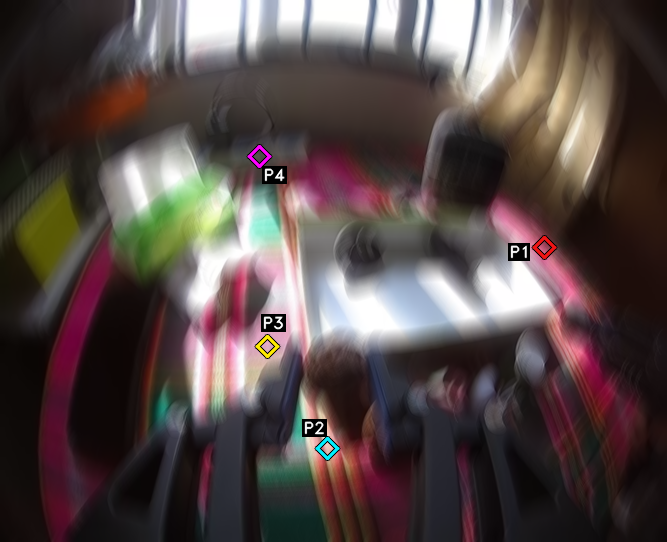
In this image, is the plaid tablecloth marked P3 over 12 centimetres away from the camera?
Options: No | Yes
Yes

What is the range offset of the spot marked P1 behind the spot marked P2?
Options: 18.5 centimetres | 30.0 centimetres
18.5 centimetres

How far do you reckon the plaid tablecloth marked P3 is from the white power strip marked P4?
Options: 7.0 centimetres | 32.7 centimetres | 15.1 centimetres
32.7 centimetres

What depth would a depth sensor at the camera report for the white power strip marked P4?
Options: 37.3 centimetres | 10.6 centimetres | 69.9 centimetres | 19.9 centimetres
37.3 centimetres

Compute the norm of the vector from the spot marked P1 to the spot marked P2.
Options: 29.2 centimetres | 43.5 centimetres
43.5 centimetres

